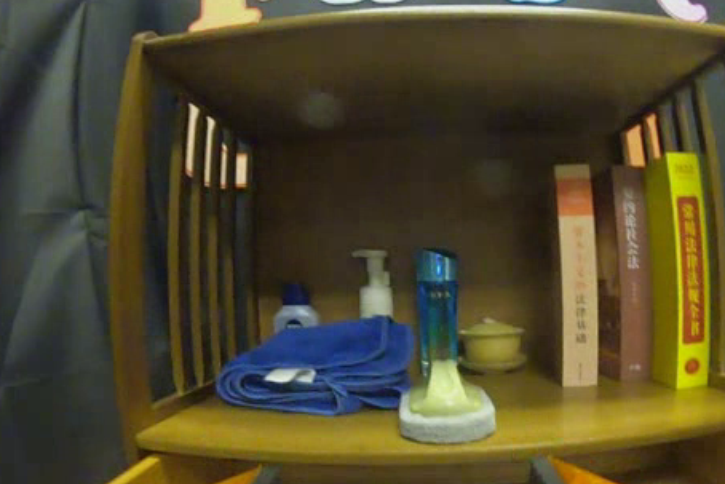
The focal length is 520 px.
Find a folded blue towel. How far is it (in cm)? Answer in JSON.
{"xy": [318, 364], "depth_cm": 52.2}
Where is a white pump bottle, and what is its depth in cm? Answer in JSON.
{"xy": [372, 285], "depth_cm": 73.7}
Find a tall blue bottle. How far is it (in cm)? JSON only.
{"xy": [436, 310], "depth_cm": 70.2}
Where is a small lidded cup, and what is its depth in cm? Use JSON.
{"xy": [491, 344], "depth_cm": 66.6}
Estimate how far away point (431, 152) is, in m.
0.784
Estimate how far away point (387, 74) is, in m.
0.539
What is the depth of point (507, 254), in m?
0.766
